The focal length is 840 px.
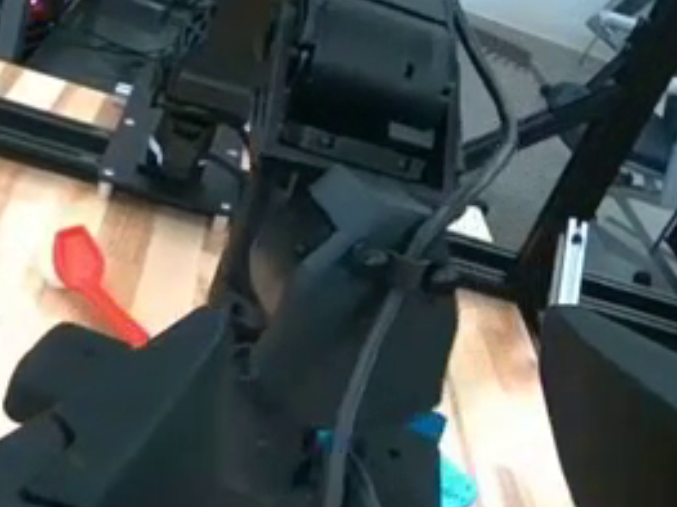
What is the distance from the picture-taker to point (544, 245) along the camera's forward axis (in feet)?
2.637

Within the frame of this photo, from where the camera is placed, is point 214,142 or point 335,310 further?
point 214,142

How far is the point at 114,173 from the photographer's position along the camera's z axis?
72.7 cm

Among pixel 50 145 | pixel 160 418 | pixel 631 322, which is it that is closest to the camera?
pixel 160 418

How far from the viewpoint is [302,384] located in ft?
0.951

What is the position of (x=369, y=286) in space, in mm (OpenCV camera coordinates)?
(10, 11, 275)

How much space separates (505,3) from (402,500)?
4.292 m

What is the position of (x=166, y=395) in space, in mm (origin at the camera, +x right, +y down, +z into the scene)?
(-16, 13, 78)

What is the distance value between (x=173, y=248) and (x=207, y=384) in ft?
2.062

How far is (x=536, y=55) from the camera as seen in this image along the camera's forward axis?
428.1cm

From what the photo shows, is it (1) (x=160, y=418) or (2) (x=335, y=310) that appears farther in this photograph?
(2) (x=335, y=310)

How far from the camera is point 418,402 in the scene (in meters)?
0.300

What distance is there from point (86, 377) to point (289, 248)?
146 mm

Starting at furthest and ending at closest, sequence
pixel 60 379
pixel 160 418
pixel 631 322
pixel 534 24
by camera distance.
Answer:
pixel 534 24, pixel 631 322, pixel 60 379, pixel 160 418

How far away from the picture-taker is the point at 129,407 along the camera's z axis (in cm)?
7.6

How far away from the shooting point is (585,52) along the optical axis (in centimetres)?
431.3

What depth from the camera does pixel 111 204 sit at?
725 mm

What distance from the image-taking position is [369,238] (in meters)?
0.274

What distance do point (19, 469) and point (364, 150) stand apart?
0.256 meters

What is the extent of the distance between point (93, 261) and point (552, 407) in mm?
540

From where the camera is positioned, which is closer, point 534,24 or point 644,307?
point 644,307

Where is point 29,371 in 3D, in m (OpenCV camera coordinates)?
(-0.132, 0.050, 0.355)

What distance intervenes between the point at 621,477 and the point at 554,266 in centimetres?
72.4
